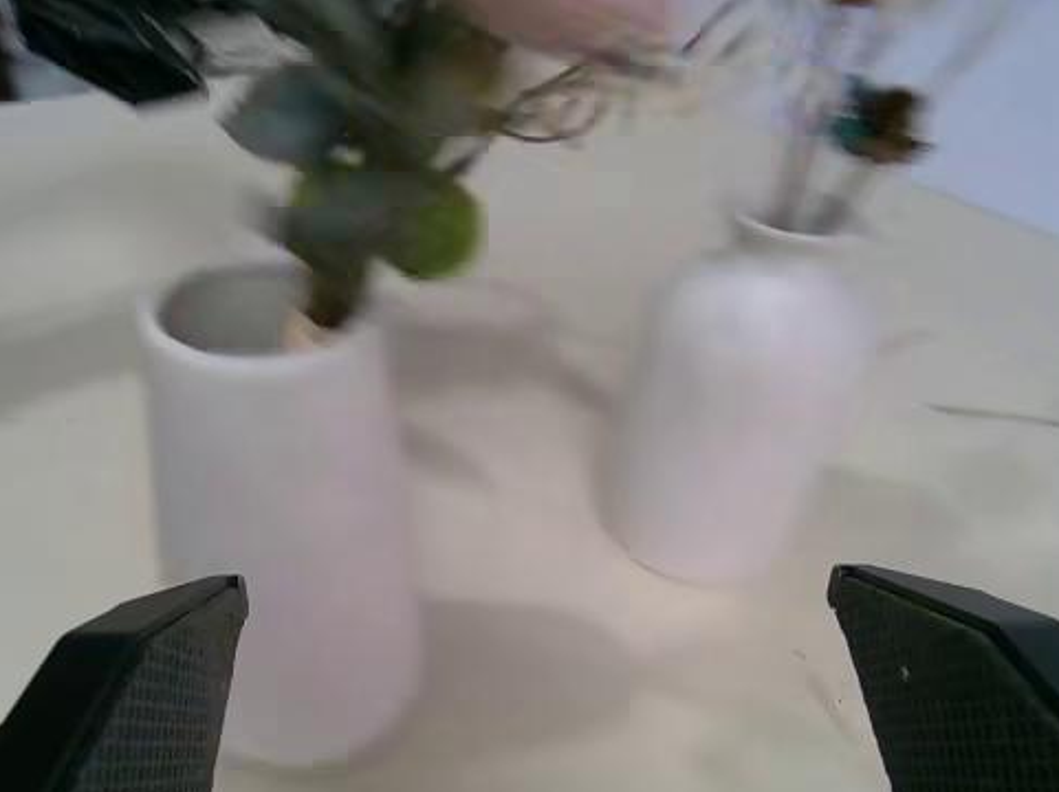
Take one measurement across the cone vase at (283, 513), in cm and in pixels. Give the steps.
Physical span ≈ 6.2 cm
Edges: (159, 526), (411, 501)
Span in pixels = √((411 - 159)² + (526 - 501)²) = 253 px
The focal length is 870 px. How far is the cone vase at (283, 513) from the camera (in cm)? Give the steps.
Depth = focal length × physical span / span in pixels = 870 × 6.2 / 253 = 21.3 cm
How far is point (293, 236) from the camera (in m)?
0.174
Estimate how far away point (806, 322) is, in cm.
25.7
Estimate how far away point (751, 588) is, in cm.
31.9
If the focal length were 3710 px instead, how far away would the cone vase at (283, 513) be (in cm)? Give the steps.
Depth = focal length × physical span / span in pixels = 3710 × 6.2 / 253 = 90.9 cm
